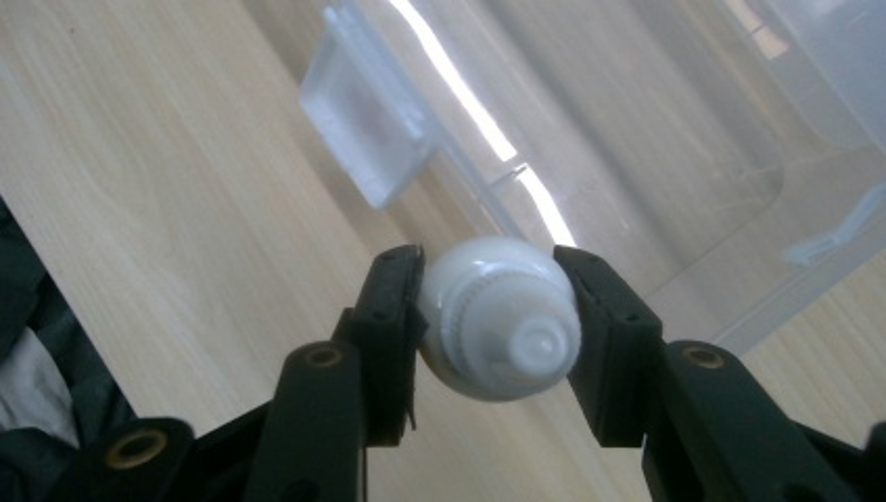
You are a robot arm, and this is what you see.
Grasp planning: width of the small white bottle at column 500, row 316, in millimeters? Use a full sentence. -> A gripper closing on the small white bottle at column 500, row 316 needs an opening of about 28 mm.
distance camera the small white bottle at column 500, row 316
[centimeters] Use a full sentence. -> From where the picture was taken, the small white bottle at column 500, row 316 is about 7.3 cm away.
